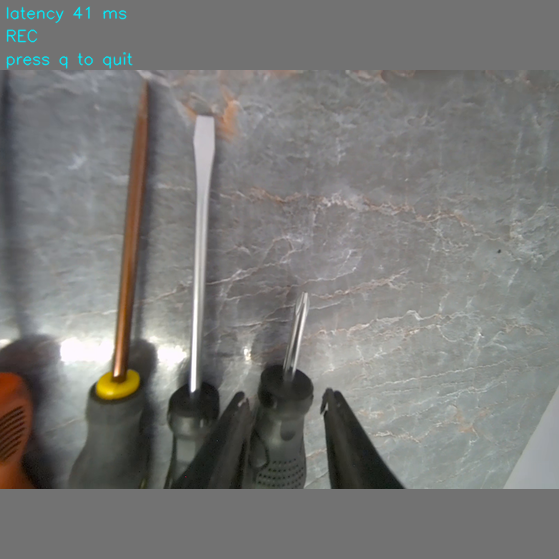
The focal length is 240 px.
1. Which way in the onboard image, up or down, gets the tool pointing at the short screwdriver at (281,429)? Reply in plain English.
It has to go down to point at the short screwdriver at (281,429).
